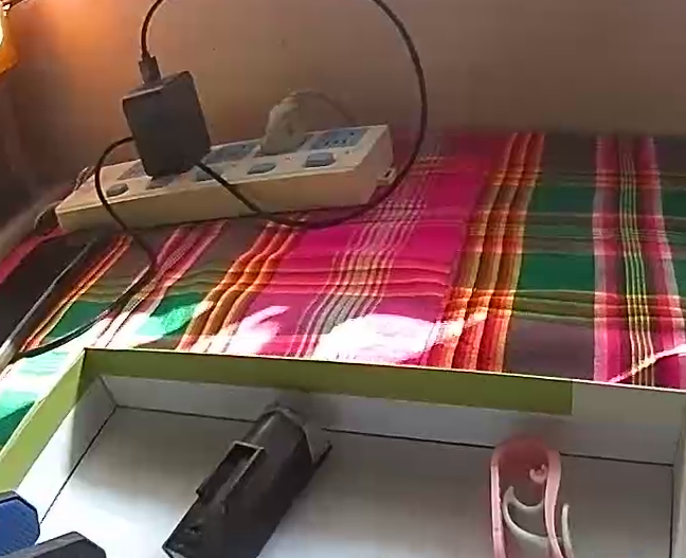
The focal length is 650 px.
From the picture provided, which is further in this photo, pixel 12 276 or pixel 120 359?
pixel 12 276

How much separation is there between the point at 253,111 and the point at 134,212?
138mm

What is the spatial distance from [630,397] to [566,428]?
2.5 cm

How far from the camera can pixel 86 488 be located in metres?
0.25

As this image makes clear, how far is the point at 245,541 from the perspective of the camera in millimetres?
192

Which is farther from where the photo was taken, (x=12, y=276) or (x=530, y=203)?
(x=12, y=276)

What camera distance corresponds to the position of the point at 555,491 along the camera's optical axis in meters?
0.17

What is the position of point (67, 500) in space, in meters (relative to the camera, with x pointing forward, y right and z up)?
(0.244, -0.119, -0.084)

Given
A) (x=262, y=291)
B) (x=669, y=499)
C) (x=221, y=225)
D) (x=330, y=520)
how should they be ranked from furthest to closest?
(x=221, y=225) > (x=262, y=291) > (x=330, y=520) > (x=669, y=499)

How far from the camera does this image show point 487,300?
0.29 metres

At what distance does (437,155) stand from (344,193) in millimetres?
85

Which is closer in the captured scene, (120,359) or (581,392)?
(581,392)

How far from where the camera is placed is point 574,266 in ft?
0.99

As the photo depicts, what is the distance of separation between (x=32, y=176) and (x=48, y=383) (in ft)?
1.22

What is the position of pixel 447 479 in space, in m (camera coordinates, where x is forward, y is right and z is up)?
(0.208, 0.034, -0.066)

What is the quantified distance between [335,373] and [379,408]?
0.02 meters

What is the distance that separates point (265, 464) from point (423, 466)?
5.4cm

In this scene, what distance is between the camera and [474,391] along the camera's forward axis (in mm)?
202

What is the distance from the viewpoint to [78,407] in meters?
0.26

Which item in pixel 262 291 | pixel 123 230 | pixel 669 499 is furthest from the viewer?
pixel 123 230

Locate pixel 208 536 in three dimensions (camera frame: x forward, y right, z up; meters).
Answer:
(0.189, -0.045, -0.077)

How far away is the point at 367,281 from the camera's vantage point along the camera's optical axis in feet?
1.07

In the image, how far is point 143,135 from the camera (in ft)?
1.46
